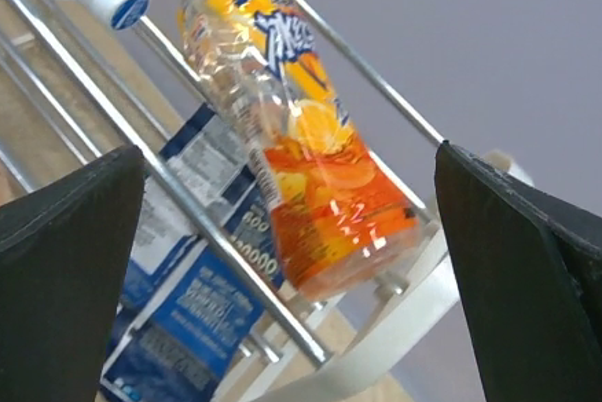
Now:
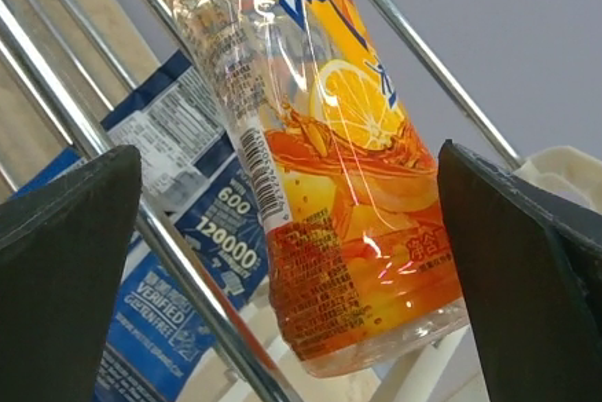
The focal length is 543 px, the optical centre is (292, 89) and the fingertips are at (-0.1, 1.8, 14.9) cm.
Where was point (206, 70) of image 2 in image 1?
[225, 114]
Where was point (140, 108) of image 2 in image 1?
[175, 154]
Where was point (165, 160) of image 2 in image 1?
[198, 193]
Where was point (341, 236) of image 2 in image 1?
[311, 206]
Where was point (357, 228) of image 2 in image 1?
[320, 200]
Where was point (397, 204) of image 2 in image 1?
[344, 184]
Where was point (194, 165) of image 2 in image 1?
[221, 196]
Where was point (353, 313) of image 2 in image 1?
[320, 250]
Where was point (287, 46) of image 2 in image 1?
[275, 92]
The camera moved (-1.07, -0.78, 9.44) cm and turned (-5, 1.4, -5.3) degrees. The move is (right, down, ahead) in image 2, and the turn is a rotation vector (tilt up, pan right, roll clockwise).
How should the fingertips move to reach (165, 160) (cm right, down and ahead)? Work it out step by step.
Match in image 1: (198, 193)
Lens distortion: small
With the camera's turn undone = (198, 193) rotated by (5, -1.4, 5.3) degrees = (179, 135)
Shift in y = 135 - 160 = -25 px
Pixels from centre = 135 - 89 = 46 px
Depth = (focal length * move down - pixels from centre * move ahead) / shift = (543 * (-0.78) - 46 * 9.44) / (-25) = (-423.54 - 434.24) / (-25) = -857.78 / (-25) = 34.3 cm
Right of the camera = (x - centre x) * depth / focal length = (165 - 292) * 34.3 / 543 = -8.0 cm
Down from the camera = (y - centre y) * depth / focal length = (160 - 89) * 34.3 / 543 = 4.5 cm
Offset = (right, down, depth) - fingertips = (-8.0, 4.5, 34.3) - (-0.1, 1.8, 14.9) = (-7.9, 2.7, 19.4) cm
Between the fingers? no
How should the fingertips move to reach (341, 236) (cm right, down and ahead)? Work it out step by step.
Match in image 1: (311, 206)
Lens distortion: small
With the camera's turn undone = (311, 206) rotated by (5, -1.4, 5.3) degrees = (289, 158)
Shift in y = 158 - 236 = -78 px
Pixels from centre = 158 - 89 = 69 px
Depth = (focal length * move down - pixels from centre * move ahead) / shift = (543 * (-0.78) - 69 * 9.44) / (-78) = (-423.54 - 651.36) / (-78) = -1074.9 / (-78) = 13.8 cm
Right of the camera = (x - centre x) * depth / focal length = (341 - 292) * 13.8 / 543 = 1.2 cm
Down from the camera = (y - centre y) * depth / focal length = (236 - 89) * 13.8 / 543 = 3.7 cm
Offset = (right, down, depth) - fingertips = (1.2, 3.7, 13.8) - (-0.1, 1.8, 14.9) = (1.3, 1.9, -1.1) cm
Between the fingers? yes
